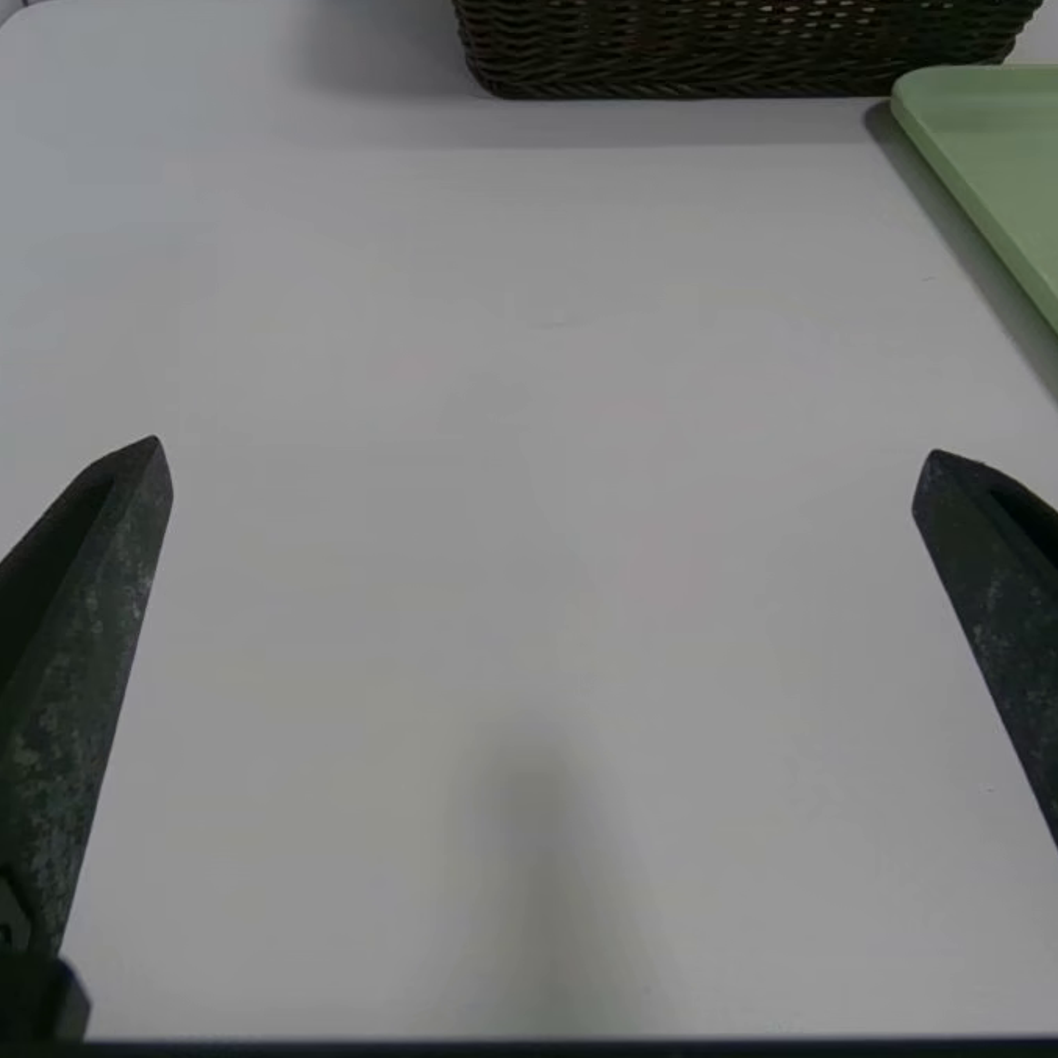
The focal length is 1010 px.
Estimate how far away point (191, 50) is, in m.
0.505
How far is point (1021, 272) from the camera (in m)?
0.318
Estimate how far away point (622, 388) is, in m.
0.291
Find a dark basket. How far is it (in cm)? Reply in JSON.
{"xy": [600, 13], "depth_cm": 41.3}
